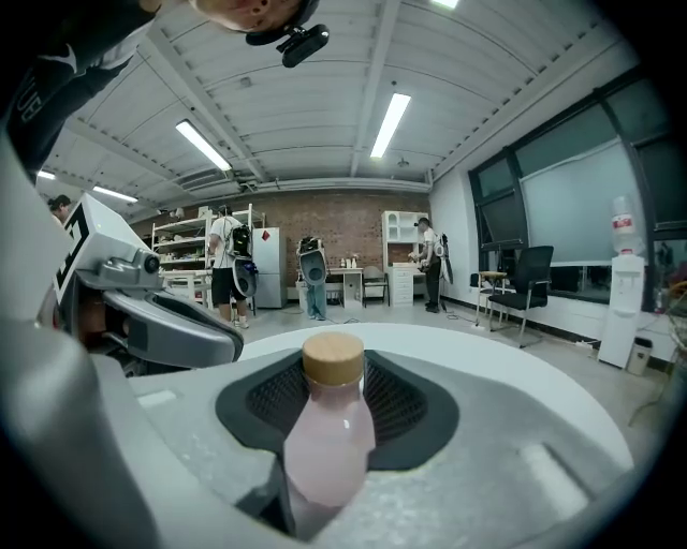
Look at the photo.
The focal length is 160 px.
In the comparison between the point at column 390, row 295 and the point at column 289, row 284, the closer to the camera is the point at column 390, row 295.
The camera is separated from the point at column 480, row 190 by 224 cm.
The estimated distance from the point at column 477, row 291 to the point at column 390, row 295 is 152 cm.
